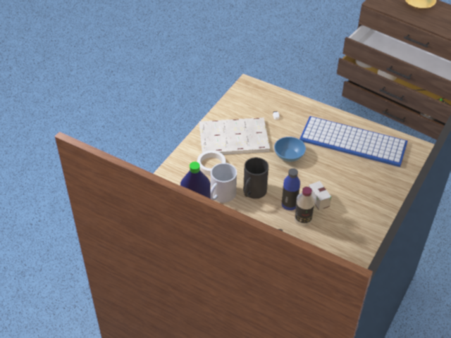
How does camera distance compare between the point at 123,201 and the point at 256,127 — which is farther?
the point at 256,127

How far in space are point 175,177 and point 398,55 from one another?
5.369 feet

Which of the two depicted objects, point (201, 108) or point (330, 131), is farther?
point (201, 108)

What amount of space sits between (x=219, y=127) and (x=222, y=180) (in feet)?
0.854

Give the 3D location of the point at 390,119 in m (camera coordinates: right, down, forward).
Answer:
(0.857, -0.258, 3.662)

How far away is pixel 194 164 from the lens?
1.972 m

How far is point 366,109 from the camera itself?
3.714 meters

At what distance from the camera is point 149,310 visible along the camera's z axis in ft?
7.146

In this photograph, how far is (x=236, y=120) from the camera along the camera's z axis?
99.85 inches

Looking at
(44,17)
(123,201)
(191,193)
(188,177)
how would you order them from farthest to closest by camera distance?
(44,17) > (188,177) > (123,201) > (191,193)

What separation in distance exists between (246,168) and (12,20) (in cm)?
254.5

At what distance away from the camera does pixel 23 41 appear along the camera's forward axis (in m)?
4.105

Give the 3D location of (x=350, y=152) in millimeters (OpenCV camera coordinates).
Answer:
(431, -57, 2433)

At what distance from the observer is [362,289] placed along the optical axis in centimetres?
154.9

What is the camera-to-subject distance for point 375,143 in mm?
2462

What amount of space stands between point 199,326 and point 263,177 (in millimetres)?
505

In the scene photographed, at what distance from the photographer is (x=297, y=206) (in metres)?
2.181
